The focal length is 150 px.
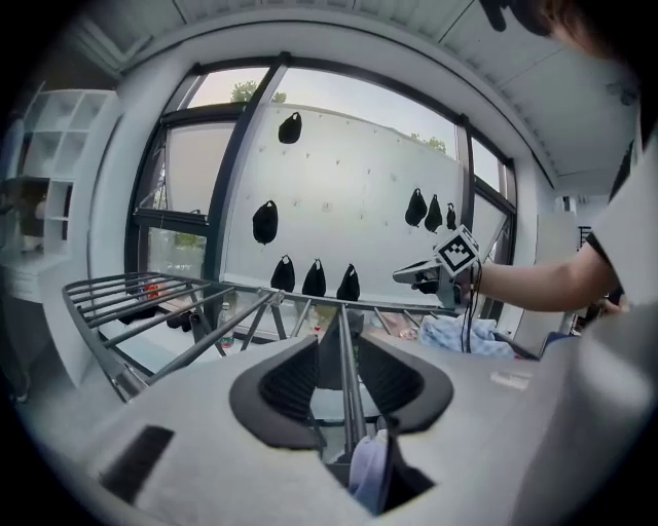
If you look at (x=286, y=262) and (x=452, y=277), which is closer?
(x=452, y=277)

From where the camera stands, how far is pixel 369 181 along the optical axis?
92.7 centimetres

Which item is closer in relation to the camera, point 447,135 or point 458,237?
point 458,237

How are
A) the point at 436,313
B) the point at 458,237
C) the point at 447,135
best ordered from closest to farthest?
the point at 458,237
the point at 436,313
the point at 447,135

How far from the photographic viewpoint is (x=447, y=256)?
0.831 ft

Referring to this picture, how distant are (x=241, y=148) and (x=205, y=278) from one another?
2.650 ft

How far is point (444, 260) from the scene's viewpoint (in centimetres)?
25.8

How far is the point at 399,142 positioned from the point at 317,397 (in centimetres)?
169.0

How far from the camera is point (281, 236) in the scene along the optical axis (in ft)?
2.94

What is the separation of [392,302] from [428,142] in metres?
1.31

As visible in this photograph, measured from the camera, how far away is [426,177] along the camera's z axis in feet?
3.20

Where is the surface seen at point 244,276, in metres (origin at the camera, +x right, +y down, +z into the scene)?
(-0.562, 0.108, 0.893)

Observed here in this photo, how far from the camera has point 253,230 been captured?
86.9cm

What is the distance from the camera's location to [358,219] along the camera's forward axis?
0.94 metres

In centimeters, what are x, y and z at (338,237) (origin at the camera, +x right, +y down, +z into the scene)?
(3.0, -13.4, 94.0)

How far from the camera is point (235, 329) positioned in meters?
0.88

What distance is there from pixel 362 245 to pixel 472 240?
28.95 inches
